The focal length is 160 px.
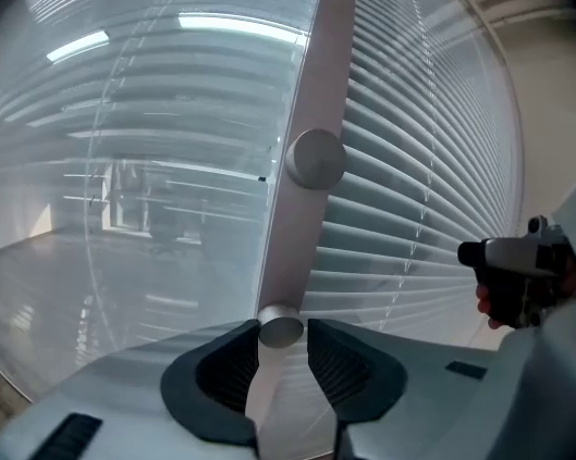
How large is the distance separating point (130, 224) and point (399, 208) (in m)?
0.248

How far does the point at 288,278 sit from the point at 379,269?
4.83 inches

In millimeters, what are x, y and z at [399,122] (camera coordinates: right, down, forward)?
(119, -117, 143)

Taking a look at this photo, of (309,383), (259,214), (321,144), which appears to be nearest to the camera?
(321,144)

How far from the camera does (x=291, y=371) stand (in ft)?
0.552

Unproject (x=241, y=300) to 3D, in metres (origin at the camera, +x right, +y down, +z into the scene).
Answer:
(-0.040, 0.060, 0.130)

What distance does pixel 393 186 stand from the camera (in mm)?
154

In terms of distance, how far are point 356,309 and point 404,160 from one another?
6.91 inches

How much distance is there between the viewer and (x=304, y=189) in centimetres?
9.9

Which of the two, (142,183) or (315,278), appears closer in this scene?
(142,183)

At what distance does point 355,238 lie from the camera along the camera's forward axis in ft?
0.495

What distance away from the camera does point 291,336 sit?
9.6cm

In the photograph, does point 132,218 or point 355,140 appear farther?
point 355,140

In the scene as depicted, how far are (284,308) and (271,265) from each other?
30mm

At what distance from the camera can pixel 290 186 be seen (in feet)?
0.319

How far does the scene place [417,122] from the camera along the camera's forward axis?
5.90 inches

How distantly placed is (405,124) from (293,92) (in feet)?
0.466

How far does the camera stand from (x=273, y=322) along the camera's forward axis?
0.094m

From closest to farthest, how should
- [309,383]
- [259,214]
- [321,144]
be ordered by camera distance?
[321,144], [259,214], [309,383]

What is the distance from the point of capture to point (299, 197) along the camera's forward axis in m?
0.099

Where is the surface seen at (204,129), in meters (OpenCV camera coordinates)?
(-0.055, -0.068, 0.094)

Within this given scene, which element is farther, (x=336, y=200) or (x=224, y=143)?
(x=336, y=200)

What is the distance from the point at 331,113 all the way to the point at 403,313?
0.276 meters
